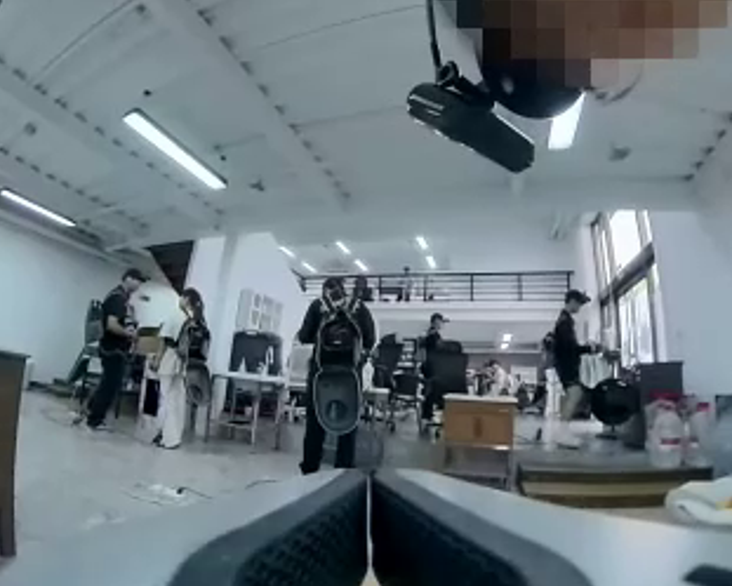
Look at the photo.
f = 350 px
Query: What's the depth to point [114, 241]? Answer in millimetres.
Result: Close to 5013 millimetres.
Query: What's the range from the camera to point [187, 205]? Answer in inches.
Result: Approximately 164.5 inches.
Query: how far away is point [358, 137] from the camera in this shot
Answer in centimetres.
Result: It's roughly 297.9 centimetres from the lens.
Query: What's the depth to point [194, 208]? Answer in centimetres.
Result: It's 427.8 centimetres away.
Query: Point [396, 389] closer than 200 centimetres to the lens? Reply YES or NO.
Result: NO
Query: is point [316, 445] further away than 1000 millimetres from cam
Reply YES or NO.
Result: YES
